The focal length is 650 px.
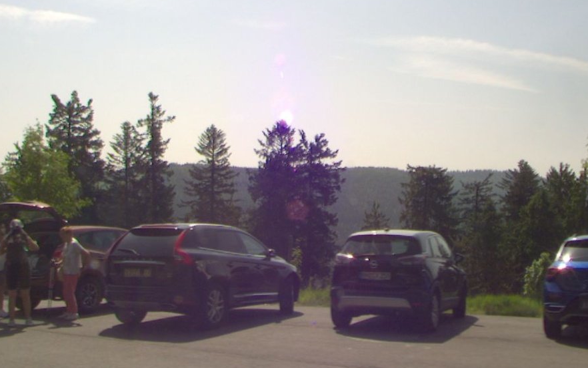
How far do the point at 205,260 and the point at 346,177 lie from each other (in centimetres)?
6581

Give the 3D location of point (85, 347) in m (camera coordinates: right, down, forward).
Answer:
(-2.74, 2.06, 8.50)

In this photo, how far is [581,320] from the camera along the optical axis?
9.34 m

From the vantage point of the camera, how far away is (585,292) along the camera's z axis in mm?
9217

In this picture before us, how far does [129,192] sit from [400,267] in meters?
70.3

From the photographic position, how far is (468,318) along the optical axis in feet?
41.3

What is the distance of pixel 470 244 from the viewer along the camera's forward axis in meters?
73.3

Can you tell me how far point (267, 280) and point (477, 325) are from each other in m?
3.81

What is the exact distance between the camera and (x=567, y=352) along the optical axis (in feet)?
28.5

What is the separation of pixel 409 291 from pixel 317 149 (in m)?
64.4

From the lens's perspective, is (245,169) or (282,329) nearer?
(282,329)

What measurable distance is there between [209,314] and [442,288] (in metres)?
3.82

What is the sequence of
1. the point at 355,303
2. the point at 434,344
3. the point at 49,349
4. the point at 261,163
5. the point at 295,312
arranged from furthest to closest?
the point at 261,163 > the point at 295,312 > the point at 355,303 > the point at 434,344 > the point at 49,349

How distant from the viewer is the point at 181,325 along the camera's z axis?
10.9m

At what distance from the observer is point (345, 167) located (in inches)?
2922

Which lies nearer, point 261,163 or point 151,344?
point 151,344

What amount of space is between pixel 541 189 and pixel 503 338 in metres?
72.9

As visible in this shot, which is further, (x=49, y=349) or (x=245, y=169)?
(x=245, y=169)

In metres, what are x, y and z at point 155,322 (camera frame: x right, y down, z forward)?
(-2.39, 2.30, 11.21)

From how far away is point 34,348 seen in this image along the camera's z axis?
834 centimetres

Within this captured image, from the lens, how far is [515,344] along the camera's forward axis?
915 centimetres

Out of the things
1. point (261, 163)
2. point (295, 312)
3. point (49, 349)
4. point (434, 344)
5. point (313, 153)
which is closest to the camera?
point (49, 349)

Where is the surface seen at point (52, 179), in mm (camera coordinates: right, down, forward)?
(-7125, -103, 19334)
